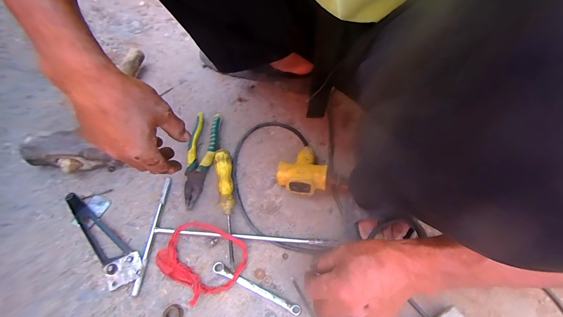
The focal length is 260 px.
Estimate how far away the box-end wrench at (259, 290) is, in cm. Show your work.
Edge pixels: (213, 265), (301, 311)
True size across the view ≈ 14.2 cm
Size in the image = √((301 - 213)² + (311 - 265)²) = 99 px
Depth = focal length × true size / size in the image = 260 × 14.2 / 99 = 37.3 cm
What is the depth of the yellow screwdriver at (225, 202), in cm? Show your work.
Edge pixels: (223, 149), (232, 269)
True size across the view ≈ 19.8 cm
Size in the image = √((232 - 223)² + (269 - 149)²) = 120 px
Depth = focal length × true size / size in the image = 260 × 19.8 / 120 = 42.9 cm
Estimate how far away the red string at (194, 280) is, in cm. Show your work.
Edge pixels: (175, 280), (231, 234)
True size across the view ≈ 10.7 cm
Size in the image = √((231 - 175)² + (280 - 234)²) = 72 px
Depth = focal length × true size / size in the image = 260 × 10.7 / 72 = 38.6 cm
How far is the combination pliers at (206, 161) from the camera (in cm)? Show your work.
Edge pixels: (221, 115), (185, 205)
True size across the view ≈ 17.4 cm
Size in the image = √((221 - 185)² + (205 - 115)²) = 97 px
Depth = focal length × true size / size in the image = 260 × 17.4 / 97 = 46.6 cm
